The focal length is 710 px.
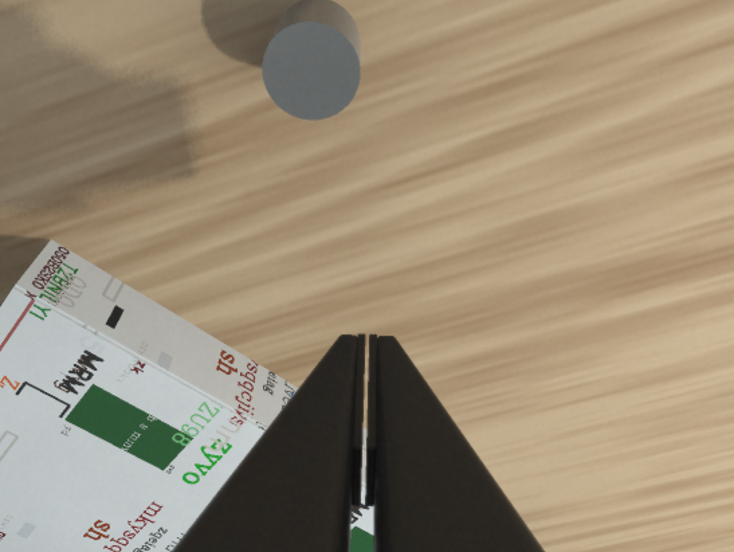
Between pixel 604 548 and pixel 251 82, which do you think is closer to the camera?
pixel 251 82

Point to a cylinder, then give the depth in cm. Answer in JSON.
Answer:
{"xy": [313, 59], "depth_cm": 17.5}

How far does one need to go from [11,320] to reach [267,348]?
85 millimetres

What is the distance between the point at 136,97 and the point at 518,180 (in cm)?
12.0

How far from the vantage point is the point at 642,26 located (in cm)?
20.3

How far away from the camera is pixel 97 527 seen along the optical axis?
0.26 m

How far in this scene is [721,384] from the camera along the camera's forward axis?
271mm

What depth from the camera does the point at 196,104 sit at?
0.21 meters

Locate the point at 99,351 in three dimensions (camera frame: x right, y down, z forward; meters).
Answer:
(-0.084, 0.024, 0.223)

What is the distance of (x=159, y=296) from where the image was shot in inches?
9.74

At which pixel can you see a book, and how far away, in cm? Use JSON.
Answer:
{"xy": [95, 438], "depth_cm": 24.2}

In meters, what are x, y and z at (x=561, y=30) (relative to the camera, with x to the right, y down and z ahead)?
(0.056, -0.070, 0.203)

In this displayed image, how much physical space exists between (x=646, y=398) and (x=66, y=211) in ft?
0.72

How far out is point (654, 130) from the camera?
219 millimetres

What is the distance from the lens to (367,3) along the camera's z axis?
0.652ft

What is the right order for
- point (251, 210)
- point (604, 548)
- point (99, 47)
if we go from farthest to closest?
point (604, 548)
point (251, 210)
point (99, 47)

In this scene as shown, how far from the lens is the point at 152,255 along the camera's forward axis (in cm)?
23.9

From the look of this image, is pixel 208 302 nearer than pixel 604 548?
Yes

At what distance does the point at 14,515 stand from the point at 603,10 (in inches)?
10.28
